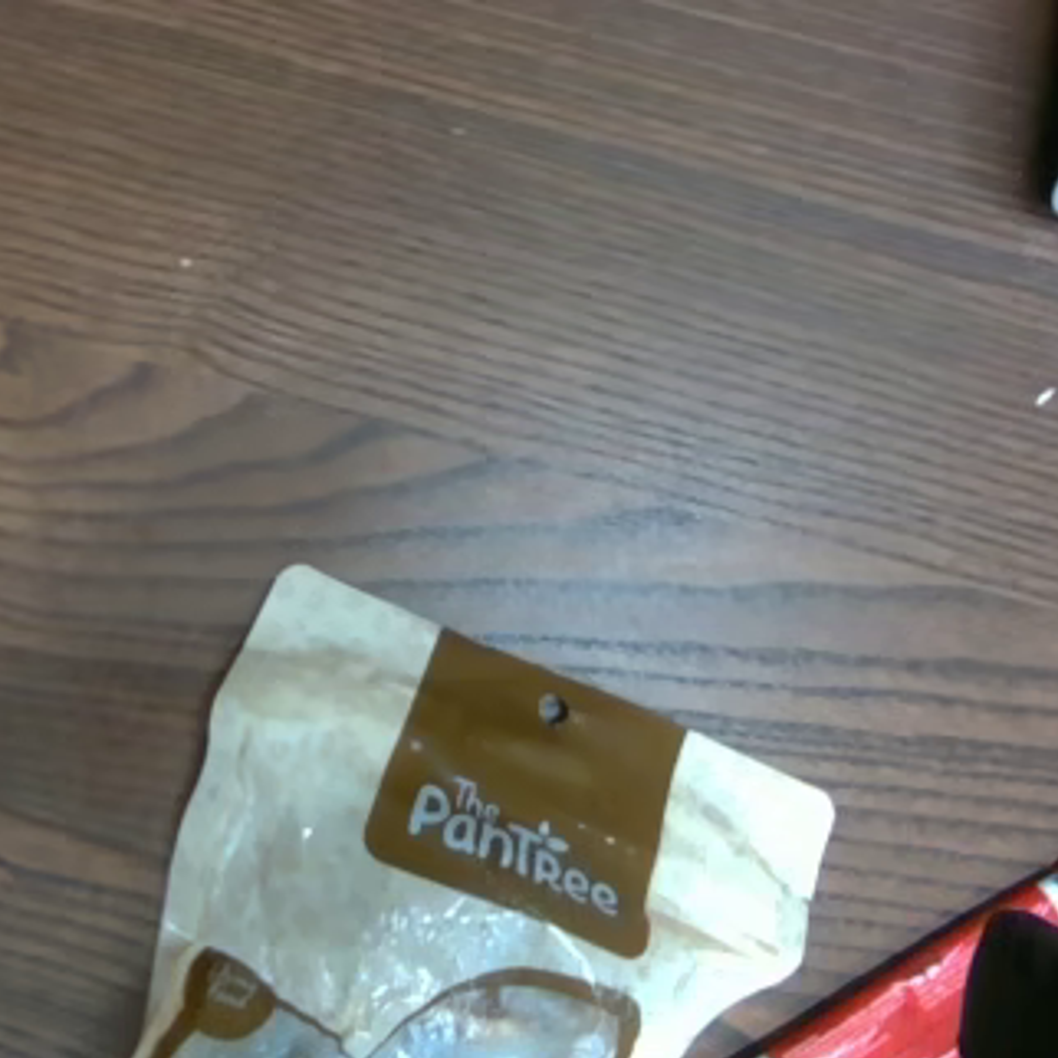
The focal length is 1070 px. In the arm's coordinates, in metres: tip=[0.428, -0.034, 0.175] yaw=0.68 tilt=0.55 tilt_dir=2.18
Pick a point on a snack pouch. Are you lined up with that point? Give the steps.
Snack pouch: pixel (494, 872)
Going straight down, the gripper lands at: (352, 800)
Error right in the image ≈ 0.032 m
Error up in the image ≈ -0.016 m
Image right, in the arm's axes = (cos(yaw), sin(yaw)) = (cos(0.68), sin(0.68)) = (0.778, 0.629)
Image up, in the arm's axes = (-sin(yaw), cos(yaw)) = (-0.629, 0.778)
Move = error right * image right + error up * image up = 0.032 * (0.778, 0.629) + (-0.016) * (-0.629, 0.778) = (0.035, 0.008) m
Target = tip + move = (0.428, -0.034) + (0.035, 0.008) = (0.463, -0.026) m
Distance to move = sqrt(0.035^2 + 0.008^2) = 0.036 m
Lined up (within 0.02 m)? 0.036 >= 0.02, so no
